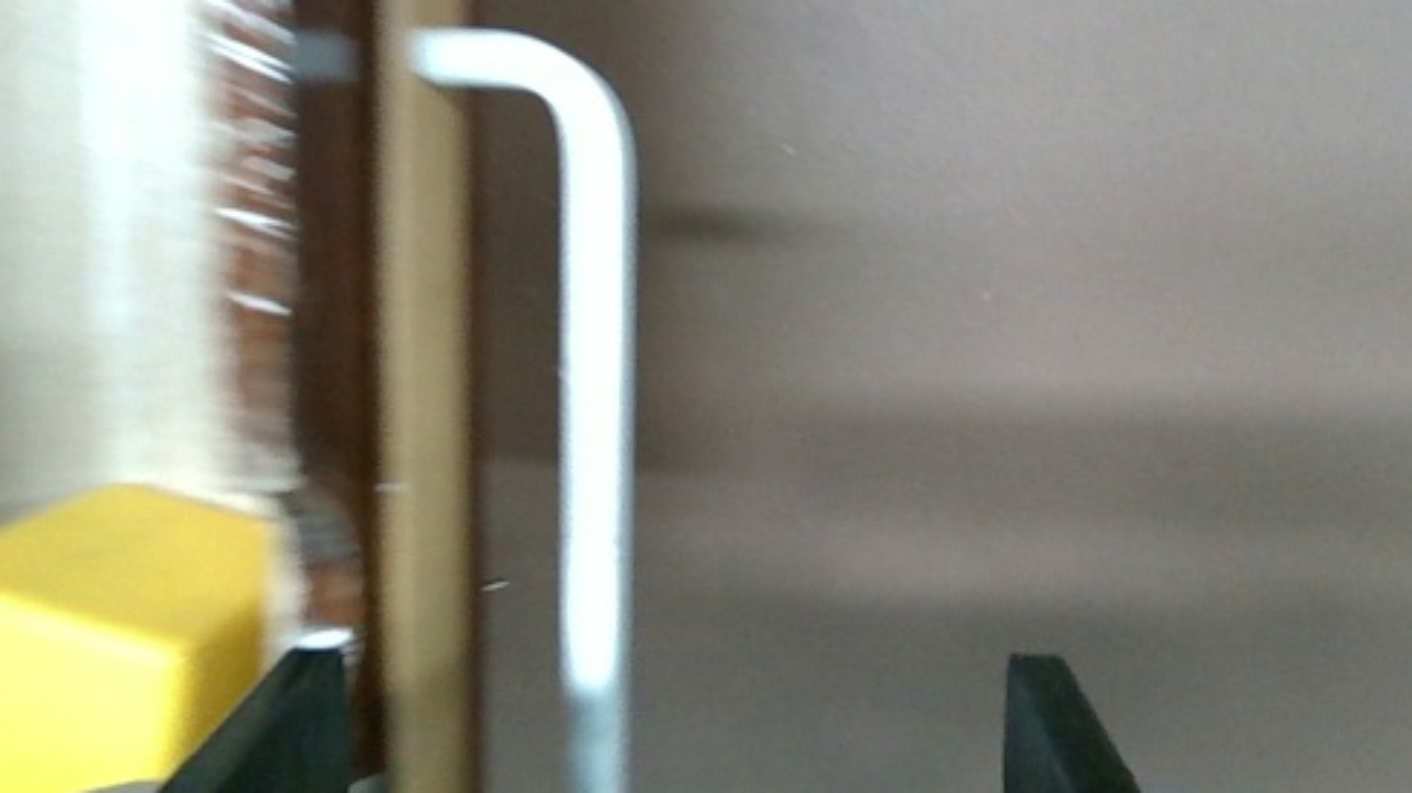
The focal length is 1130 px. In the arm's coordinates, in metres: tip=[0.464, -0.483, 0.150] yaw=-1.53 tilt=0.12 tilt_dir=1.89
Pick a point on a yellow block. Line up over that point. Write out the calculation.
Yellow block: at (62, 678)
Where the gripper would land: (779, 405)
Error right in the image ≈ -0.091 m
Error up in the image ≈ 0.001 m
Image right, in the arm's axes = (cos(yaw), sin(yaw)) = (cos(-1.53), sin(-1.53)) = (0.041, -0.999)
Image up, in the arm's axes = (-sin(yaw), cos(yaw)) = (0.999, 0.041)
Move = error right × image right + error up × image up = -0.091 × (0.041, -0.999) + 0.001 × (0.999, 0.041) = (-0.003, 0.091) m
Target = tip + move = (0.464, -0.483) + (-0.003, 0.091) = (0.461, -0.392) m
Distance to move = √((-0.003)² + 0.091²) = 0.091 m
Already lined up (within 0.02 m)? 0.091 ≥ 0.02, so no
